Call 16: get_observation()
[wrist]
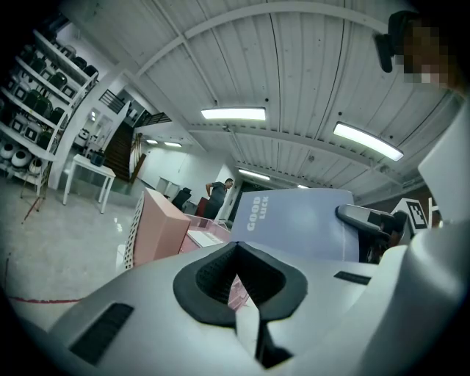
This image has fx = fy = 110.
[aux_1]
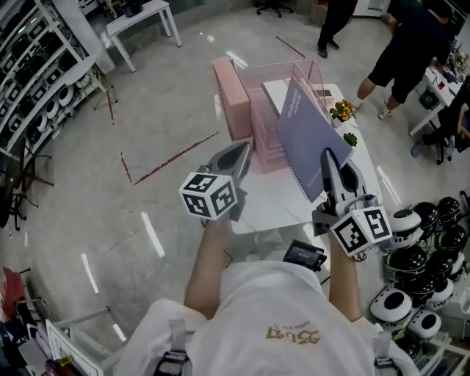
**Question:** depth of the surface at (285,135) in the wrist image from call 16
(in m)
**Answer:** 2.02

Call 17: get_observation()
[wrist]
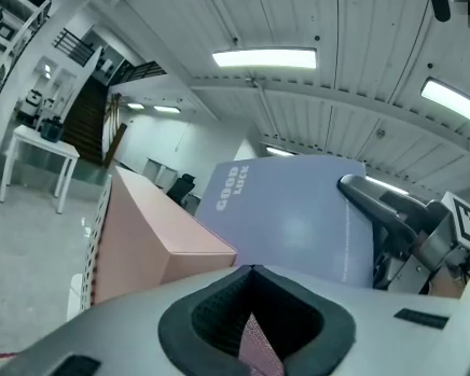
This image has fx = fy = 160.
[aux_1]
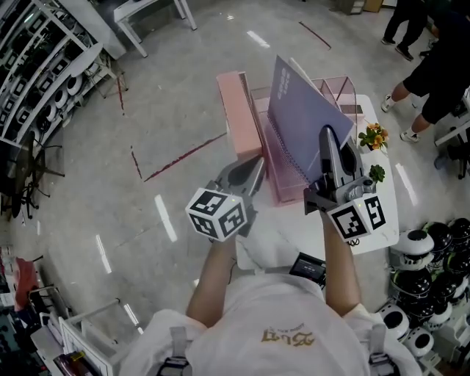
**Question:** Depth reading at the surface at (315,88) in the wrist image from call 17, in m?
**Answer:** 1.83

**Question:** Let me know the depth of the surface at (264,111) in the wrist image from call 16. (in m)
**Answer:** 1.36

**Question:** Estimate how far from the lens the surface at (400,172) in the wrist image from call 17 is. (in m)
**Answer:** 2.45

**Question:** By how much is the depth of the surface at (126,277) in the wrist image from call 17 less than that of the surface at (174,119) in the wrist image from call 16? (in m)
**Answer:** 2.47

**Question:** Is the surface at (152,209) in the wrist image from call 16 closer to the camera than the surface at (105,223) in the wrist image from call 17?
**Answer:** No

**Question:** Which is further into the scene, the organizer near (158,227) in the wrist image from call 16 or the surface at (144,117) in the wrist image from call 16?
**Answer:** surface at (144,117) in the wrist image from call 16

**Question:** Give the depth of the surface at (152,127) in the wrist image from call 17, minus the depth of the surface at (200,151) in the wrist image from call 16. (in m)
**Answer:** 0.66

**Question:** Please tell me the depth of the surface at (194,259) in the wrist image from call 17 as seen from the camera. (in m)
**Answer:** 0.09

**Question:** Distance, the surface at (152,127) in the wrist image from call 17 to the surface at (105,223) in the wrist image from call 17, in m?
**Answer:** 5.62

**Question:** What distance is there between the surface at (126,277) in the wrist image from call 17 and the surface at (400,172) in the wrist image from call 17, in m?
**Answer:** 4.28

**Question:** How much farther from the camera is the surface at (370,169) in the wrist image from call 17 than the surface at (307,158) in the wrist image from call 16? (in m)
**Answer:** 0.51

